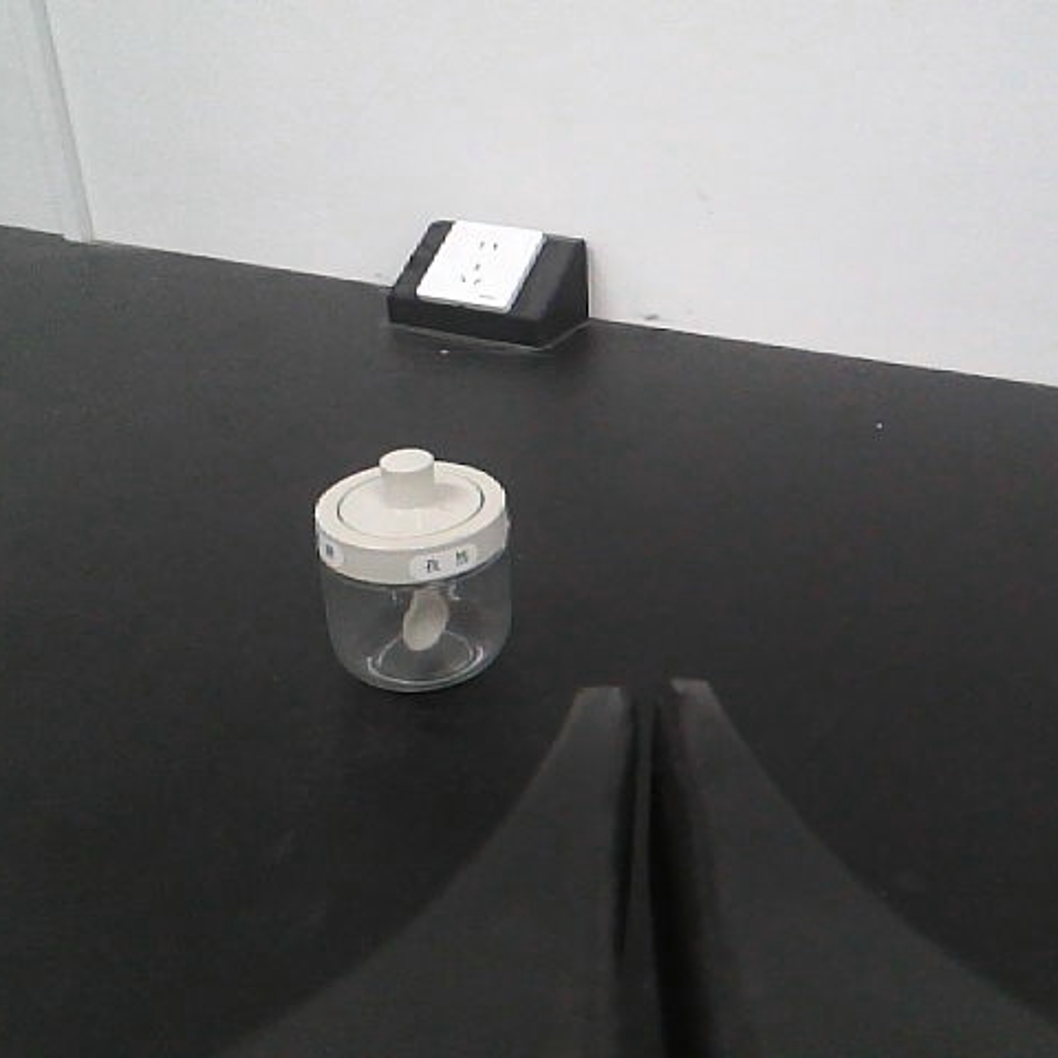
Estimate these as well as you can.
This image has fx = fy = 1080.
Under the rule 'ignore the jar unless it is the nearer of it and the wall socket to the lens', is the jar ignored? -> no
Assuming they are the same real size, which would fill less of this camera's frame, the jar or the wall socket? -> the wall socket
